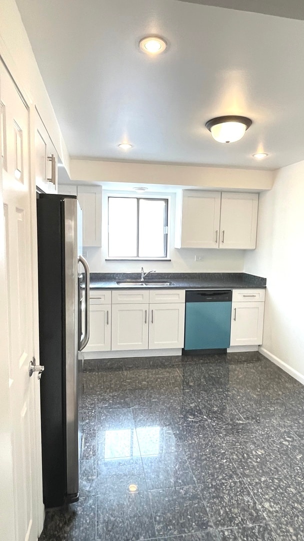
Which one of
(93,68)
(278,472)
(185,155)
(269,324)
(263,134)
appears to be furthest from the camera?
(269,324)

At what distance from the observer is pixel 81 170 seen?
11.8ft

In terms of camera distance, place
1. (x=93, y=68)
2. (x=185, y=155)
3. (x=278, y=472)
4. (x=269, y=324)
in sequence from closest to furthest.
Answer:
(x=93, y=68), (x=278, y=472), (x=185, y=155), (x=269, y=324)

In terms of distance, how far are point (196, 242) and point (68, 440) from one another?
2973mm

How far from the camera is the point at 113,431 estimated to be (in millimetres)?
2471

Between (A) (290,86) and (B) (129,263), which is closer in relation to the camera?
(A) (290,86)

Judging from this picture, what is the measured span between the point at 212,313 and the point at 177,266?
0.90 metres

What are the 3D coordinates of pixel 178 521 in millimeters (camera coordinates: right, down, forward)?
(141, 1319, 1692)

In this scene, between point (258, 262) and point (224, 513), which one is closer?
point (224, 513)

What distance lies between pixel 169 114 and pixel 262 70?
2.40 ft

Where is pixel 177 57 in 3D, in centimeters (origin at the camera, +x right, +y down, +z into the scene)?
(12, -101, 152)

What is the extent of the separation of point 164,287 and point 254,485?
2.28 metres

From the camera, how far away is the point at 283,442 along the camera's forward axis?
2381 mm

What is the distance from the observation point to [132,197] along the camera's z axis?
4.42m

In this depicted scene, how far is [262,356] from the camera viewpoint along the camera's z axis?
13.6 ft

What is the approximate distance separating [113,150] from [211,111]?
4.14ft

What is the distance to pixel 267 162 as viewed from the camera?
11.7 ft

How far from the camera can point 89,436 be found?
2.40 metres

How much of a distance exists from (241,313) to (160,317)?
1.07 metres

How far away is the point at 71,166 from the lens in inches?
139

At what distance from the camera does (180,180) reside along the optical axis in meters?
3.79

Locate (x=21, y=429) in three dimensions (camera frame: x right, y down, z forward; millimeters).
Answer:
(-509, 621, 1255)
